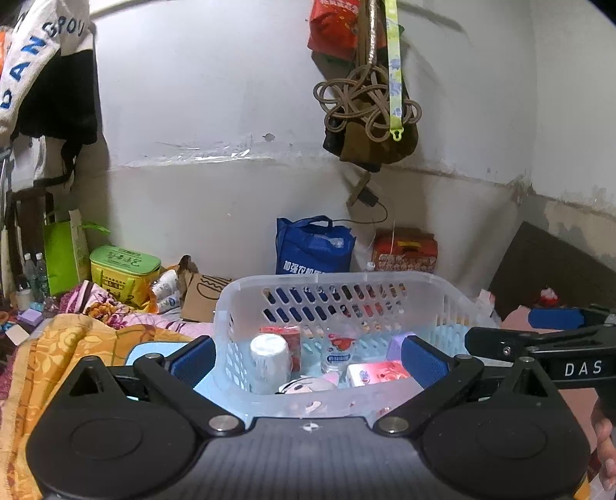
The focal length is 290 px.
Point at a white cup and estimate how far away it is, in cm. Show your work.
Position in the image: (268, 364)
Endpoints: (254, 366), (290, 358)
Apparent size = sqrt((290 - 254)^2 + (366 - 358)^2) = 37 px
Physical size ≈ 3.9 cm
Distance from the camera = focal length * physical size / apparent size = 290 * 3.9 / 37 = 30.6 cm
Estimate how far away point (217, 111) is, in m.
0.825
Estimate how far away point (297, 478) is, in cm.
4.3
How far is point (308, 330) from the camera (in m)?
0.355
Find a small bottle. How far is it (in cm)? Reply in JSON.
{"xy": [338, 352], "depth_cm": 32.3}
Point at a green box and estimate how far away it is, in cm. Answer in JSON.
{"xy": [123, 272], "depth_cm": 84.6}
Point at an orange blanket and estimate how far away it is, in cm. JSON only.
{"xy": [70, 347], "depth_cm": 58.7}
